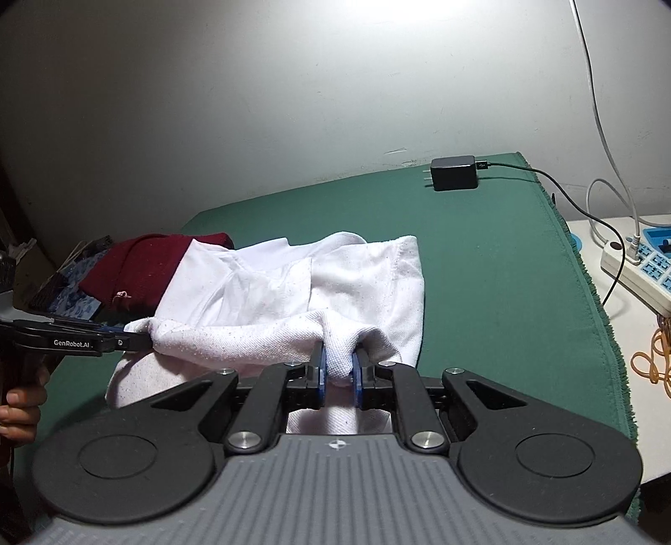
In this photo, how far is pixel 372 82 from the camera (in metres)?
0.476

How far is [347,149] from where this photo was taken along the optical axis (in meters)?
0.570

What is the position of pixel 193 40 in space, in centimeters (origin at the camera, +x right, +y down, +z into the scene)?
(-31.2, -48.7, 47.9)

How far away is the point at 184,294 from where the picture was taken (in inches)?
12.93

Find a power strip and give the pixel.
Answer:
(638,268)

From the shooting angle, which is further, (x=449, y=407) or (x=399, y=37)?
(x=399, y=37)

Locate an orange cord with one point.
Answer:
(650, 361)

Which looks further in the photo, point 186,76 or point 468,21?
point 186,76

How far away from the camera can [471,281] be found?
26.7 centimetres

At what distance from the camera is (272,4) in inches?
16.14

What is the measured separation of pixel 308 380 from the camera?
3.62 inches

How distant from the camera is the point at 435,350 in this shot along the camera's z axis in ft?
0.730

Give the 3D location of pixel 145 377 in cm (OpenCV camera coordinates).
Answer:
(-15.7, 9.3, 20.3)

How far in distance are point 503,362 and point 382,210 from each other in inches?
11.45

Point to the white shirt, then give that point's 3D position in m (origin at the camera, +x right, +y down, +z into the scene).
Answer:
[294, 294], at (-0.042, 0.029, 0.294)

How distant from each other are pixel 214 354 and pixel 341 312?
12.6 cm

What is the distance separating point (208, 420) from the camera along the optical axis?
0.061m

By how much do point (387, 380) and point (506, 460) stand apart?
54 millimetres

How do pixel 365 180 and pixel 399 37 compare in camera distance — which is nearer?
pixel 399 37

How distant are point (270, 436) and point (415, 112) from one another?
55.3cm
